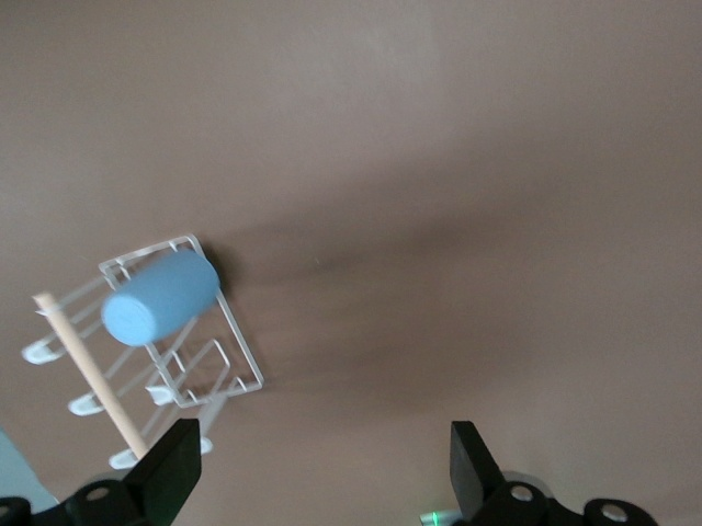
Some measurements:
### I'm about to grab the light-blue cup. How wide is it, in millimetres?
About 73 mm

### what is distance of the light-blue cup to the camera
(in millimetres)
About 443 mm

